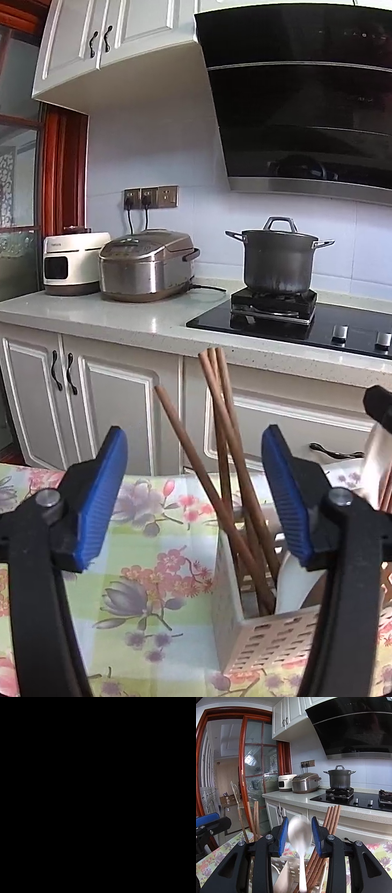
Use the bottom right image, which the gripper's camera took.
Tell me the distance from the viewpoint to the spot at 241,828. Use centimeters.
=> I'd say 184.8 centimeters.
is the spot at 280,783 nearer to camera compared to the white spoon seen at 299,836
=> No.
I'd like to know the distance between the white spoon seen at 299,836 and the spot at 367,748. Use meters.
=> Looks like 0.935 meters.
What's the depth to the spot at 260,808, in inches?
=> Depth: 55.4 inches.
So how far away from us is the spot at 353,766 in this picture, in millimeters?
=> It's about 830 millimeters away.
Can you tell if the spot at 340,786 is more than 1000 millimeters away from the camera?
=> No.
